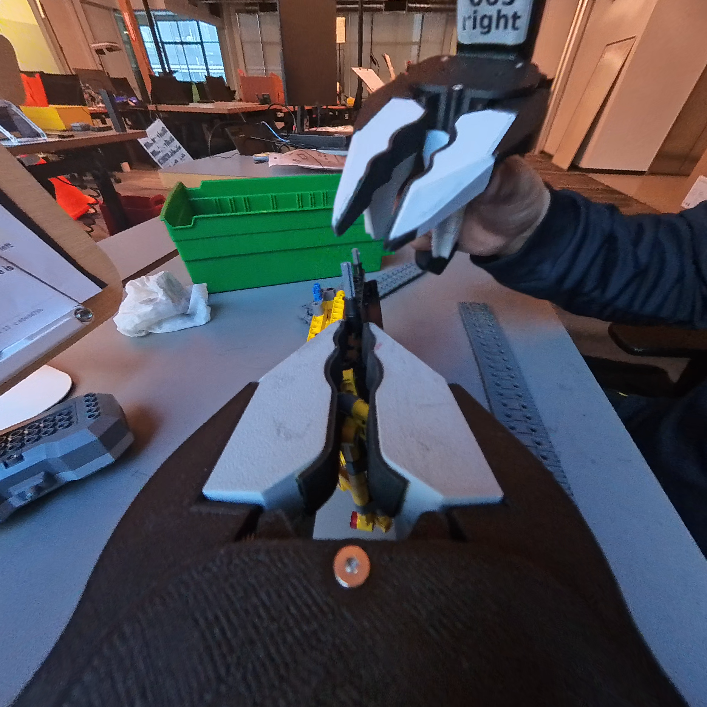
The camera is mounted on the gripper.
Input: is the camera less than 800 millimeters away from the surface at (x=702, y=357)
True or false?
Output: True
Input: Camera-to-surface at (x=645, y=475) range? (in millimetres) Digits only.
Output: 219
Input: How far apart, point to point, are the surface at (x=300, y=504) and the surface at (x=385, y=415)? (in millimetres) Digits only.
Output: 30
Input: depth from camera for the surface at (x=385, y=415)
(in millimetres) Digits only.
Output: 83
Input: The surface at (x=225, y=332) is how far from the camera? (in millimetres) Digits only.
Output: 348
Input: Find the depth of the surface at (x=300, y=504). (in millimetres) Digits only.
Output: 70
Input: So which is further, the surface at (x=76, y=568) or the surface at (x=341, y=409)?
Output: surface at (x=76, y=568)
